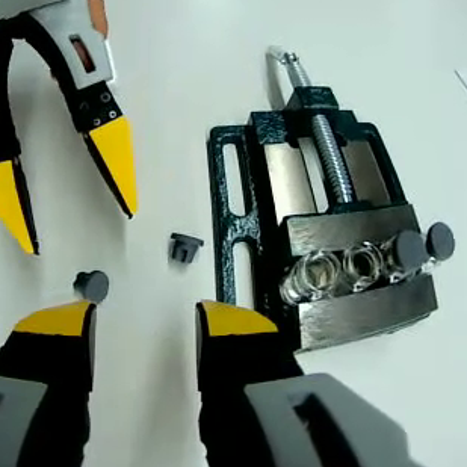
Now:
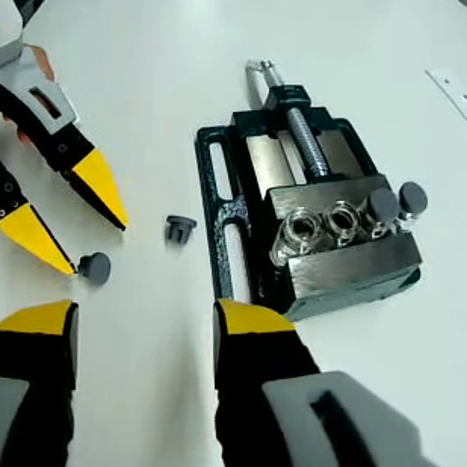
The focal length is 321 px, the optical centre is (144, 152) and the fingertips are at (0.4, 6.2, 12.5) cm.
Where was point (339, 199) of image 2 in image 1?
[362, 238]
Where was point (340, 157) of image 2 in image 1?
[365, 174]
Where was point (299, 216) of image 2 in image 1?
[318, 258]
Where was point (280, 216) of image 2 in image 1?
[296, 253]
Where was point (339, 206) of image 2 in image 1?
[362, 247]
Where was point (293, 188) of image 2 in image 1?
[313, 217]
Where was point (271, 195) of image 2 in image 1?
[288, 224]
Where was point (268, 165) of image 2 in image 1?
[286, 181]
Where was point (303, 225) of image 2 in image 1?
[319, 267]
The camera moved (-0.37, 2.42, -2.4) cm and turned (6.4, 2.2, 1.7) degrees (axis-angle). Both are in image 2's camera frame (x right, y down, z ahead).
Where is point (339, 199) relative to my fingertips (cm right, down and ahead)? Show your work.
In image 1: (362, 238)
Lens distortion: too large to triangulate
Depth ≈ 14.4 cm
Right of the camera ≈ 10.2 cm
Down from the camera ≈ 2.5 cm
From the fingertips = (right, down, depth) − fingertips = (10.2, 2.5, 14.4) − (0.4, 6.2, 12.5) = (9.8, -3.7, 1.9) cm
If I closed now, would that point be between the fingertips? no
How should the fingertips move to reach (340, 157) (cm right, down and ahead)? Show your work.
In image 1: (365, 174)
Lens distortion: significant, but it mostly cancels in the depth
Corrected for the turn = (365, 174) rotated by (-6.4, -2.2, -1.7) degrees = (351, 203)
Shift in y = 203 − 157 = 46 px
Pixels from centre = 203 − 152 = 51 px
Depth = (focal length × move down − pixels from centre × move ahead) / shift = (321 × 2.42 − 51 × (-2.4)) / 46 = (776.82 − (-122.4)) / 46 = 899.22 / 46 = 19.5 cm
Right of the camera ≈ 13.8 cm
Down from the camera ≈ 0.4 cm
From the fingertips = (right, down, depth) − fingertips = (13.8, 0.4, 19.5) − (0.4, 6.2, 12.5) = (13.4, -5.8, 7.0) cm
If I closed now, would that point be between the fingertips? no
